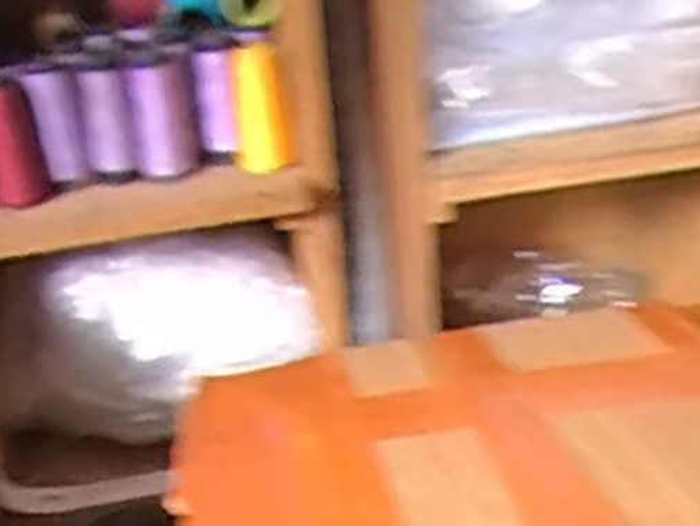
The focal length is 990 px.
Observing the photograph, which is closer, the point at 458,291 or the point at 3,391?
the point at 3,391

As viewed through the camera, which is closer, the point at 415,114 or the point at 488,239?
the point at 415,114

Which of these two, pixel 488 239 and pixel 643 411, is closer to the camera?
pixel 643 411

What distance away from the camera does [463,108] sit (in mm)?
851

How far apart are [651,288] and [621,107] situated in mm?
323

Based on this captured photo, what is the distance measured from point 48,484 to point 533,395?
1.781 feet

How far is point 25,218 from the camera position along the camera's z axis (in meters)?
0.793

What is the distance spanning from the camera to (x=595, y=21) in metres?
0.908

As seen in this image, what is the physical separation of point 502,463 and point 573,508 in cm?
6.0

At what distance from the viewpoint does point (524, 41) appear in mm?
878

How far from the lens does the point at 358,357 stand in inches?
29.83

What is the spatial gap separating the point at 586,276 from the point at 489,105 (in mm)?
381

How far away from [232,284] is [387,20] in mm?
292

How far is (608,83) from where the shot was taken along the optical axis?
881 millimetres

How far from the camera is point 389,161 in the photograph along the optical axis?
3.019 feet

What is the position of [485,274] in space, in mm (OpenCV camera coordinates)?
(154, 14, 1134)

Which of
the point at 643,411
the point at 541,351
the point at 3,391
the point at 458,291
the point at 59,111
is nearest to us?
the point at 643,411

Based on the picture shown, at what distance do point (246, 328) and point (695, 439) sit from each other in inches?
20.10

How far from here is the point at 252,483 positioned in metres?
0.591

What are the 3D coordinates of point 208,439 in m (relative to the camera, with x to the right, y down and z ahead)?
(-0.094, 0.118, 0.655)

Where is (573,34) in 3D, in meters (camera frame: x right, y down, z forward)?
(0.202, -0.206, 0.904)

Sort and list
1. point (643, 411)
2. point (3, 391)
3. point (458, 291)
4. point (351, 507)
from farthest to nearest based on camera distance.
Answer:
1. point (458, 291)
2. point (3, 391)
3. point (643, 411)
4. point (351, 507)

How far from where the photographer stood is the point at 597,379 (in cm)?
65.6
